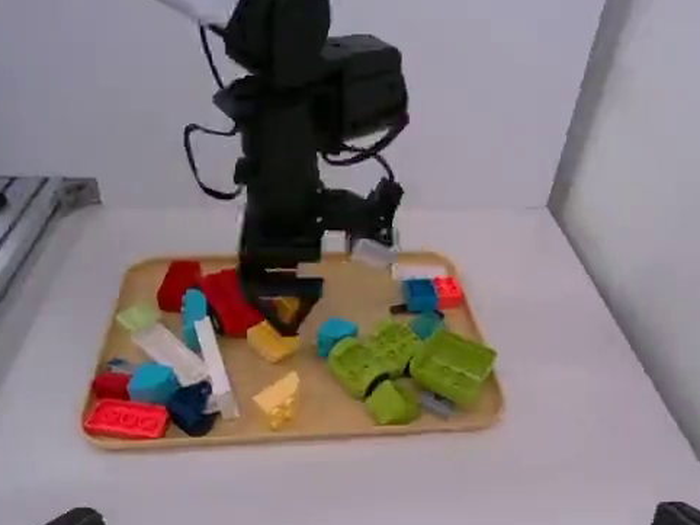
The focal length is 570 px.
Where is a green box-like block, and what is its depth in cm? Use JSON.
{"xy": [453, 364], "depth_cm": 53.6}
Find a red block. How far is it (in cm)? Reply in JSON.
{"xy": [115, 419], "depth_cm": 48.1}
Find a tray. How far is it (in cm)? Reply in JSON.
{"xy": [360, 293], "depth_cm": 65.2}
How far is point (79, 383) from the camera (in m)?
0.530
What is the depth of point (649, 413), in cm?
55.3
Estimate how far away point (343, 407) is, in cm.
52.6
